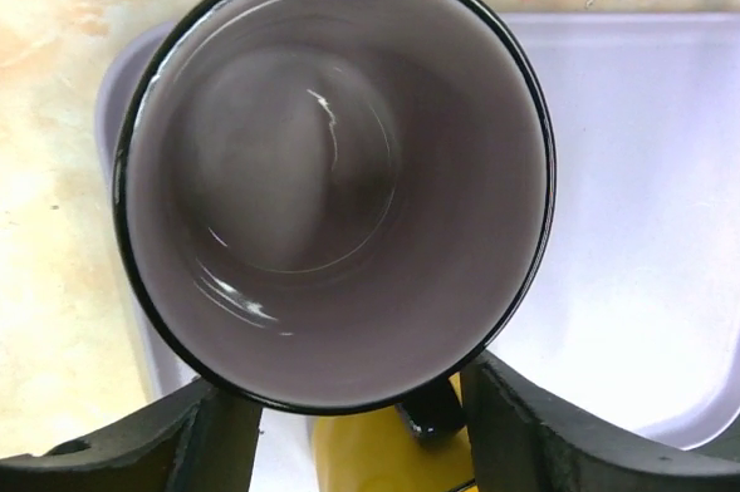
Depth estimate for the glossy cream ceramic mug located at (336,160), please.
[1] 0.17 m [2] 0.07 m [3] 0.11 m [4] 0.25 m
[1]
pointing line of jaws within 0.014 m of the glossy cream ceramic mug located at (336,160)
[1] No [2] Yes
[1]
